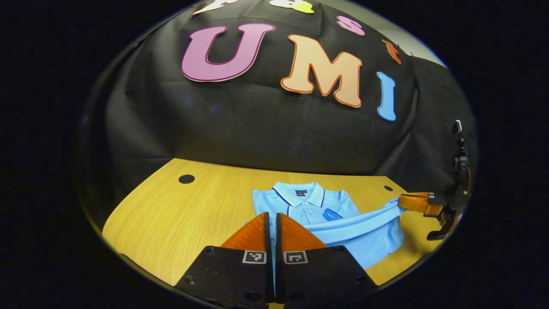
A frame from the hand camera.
In the real scene, the wooden table at pixel (185, 210) and the light blue cotton polo shirt at pixel (313, 210) are separated by 12.3 inches, point to point.
Looking through the camera, the light blue cotton polo shirt at pixel (313, 210) is about 12.6 inches away.
In camera coordinates, the spot at (327, 154) has a depth of 19.8 inches.
